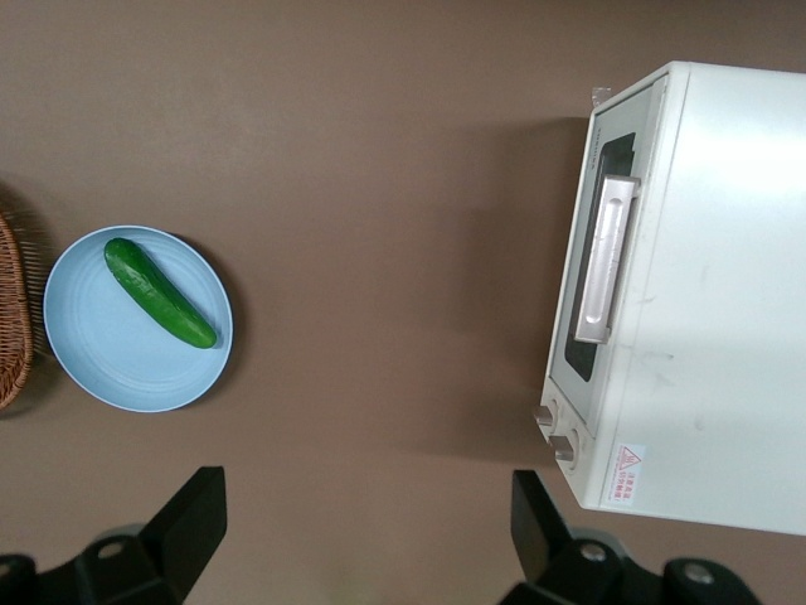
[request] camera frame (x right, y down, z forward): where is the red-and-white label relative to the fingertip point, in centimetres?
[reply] (19.2, 7.0, 23.9)
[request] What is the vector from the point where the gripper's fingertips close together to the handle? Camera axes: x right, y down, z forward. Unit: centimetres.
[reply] (17.2, -14.1, 21.7)
